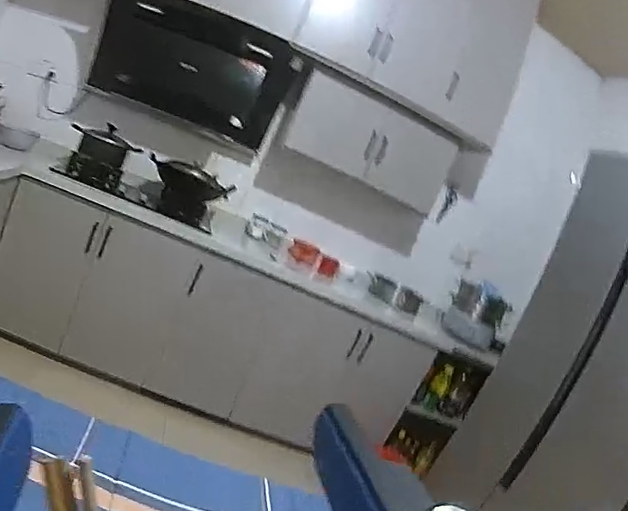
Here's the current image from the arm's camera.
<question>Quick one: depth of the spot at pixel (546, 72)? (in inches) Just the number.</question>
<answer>112.1</answer>
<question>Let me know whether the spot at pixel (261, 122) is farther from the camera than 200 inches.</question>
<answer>No.</answer>
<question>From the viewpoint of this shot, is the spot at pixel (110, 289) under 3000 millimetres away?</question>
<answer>Yes.</answer>
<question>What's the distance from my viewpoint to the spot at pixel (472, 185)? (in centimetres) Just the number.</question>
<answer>286.4</answer>
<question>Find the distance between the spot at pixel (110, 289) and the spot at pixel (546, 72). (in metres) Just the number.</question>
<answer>2.708</answer>
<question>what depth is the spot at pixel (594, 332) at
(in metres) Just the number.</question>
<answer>1.610</answer>
